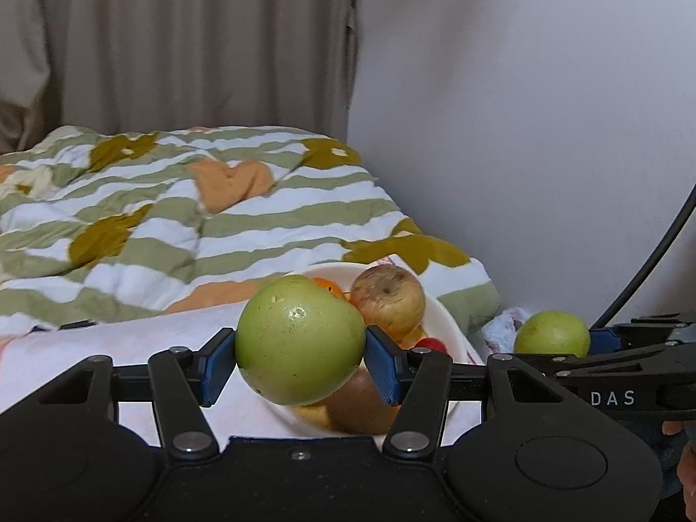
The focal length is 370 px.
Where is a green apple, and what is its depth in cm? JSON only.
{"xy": [300, 338], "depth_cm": 12.5}
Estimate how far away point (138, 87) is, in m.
1.149
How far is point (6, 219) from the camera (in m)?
0.687
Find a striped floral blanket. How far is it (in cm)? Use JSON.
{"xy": [85, 224], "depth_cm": 71.0}
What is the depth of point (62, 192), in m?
0.826
